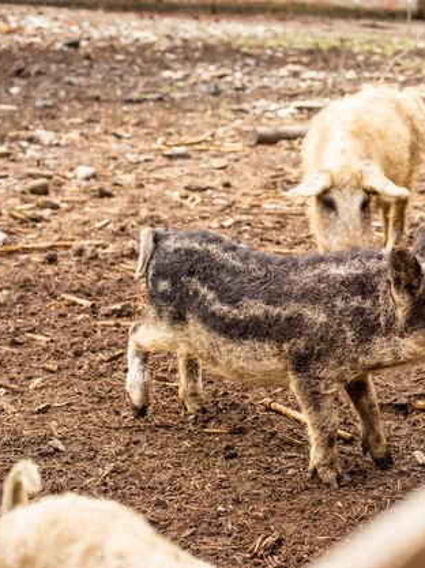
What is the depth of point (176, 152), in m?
9.789
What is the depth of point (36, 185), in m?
8.328
